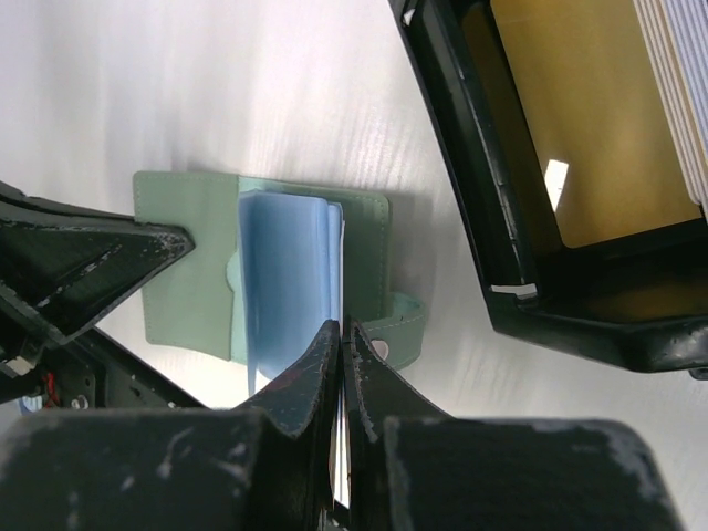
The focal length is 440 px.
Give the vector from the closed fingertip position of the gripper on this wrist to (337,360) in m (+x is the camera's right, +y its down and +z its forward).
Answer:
(0.000, 0.002, -0.042)

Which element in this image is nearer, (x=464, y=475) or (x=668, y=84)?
(x=464, y=475)

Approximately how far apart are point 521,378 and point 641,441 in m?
0.144

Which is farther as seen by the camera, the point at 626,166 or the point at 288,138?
the point at 288,138

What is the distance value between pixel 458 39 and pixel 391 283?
0.101m

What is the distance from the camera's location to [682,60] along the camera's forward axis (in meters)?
0.093

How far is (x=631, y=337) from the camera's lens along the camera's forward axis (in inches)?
3.20

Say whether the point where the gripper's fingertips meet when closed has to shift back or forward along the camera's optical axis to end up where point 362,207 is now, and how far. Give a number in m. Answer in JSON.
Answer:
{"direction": "forward", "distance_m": 0.037}

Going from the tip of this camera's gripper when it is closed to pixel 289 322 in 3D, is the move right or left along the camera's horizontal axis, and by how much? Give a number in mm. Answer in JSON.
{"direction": "left", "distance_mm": 27}

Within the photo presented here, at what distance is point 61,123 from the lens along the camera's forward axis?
12.51 inches

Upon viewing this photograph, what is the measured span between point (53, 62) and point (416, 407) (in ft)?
1.212

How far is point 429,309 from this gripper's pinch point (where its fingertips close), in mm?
50

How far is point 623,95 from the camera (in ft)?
0.422

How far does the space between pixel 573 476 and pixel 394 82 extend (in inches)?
6.74

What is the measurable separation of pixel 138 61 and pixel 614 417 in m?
0.305

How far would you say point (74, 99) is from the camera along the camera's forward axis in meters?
0.304

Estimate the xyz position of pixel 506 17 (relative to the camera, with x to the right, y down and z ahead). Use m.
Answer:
(0.048, -0.080, 0.137)

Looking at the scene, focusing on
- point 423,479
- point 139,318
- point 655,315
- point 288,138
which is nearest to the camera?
point 423,479

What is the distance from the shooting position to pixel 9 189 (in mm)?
213

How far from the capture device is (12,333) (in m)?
0.205

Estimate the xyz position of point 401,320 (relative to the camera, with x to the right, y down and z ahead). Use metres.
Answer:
(0.019, 0.020, 0.174)

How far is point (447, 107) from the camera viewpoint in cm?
13.1

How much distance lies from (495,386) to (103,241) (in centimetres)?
19.7

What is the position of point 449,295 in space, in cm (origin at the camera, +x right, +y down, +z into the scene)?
(3.9, 1.1, 17.8)

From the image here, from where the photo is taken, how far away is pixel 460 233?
0.563 feet

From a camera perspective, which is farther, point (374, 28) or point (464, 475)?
point (374, 28)

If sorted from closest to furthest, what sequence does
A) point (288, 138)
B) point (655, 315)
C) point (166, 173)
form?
1. point (655, 315)
2. point (288, 138)
3. point (166, 173)
